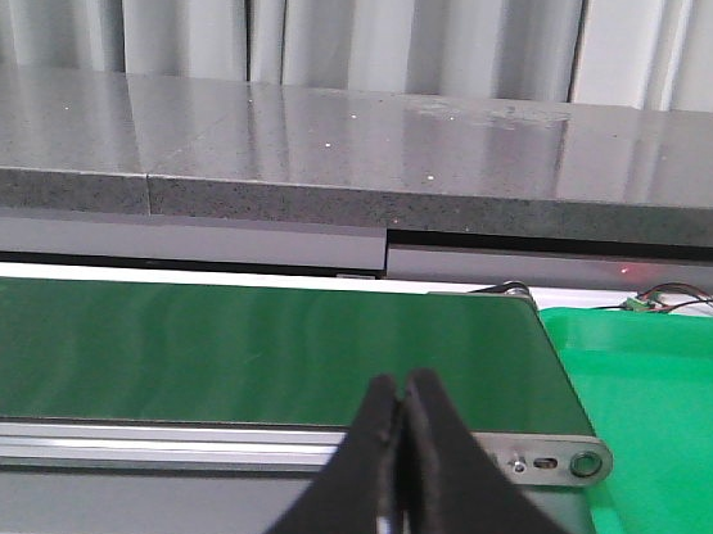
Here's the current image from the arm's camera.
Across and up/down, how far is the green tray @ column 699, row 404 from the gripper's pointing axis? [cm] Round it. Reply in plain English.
It's 21 centimeters to the right and 20 centimeters down in the gripper's frame.
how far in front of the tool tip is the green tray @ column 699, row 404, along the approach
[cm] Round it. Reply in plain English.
Around 30 centimeters forward.
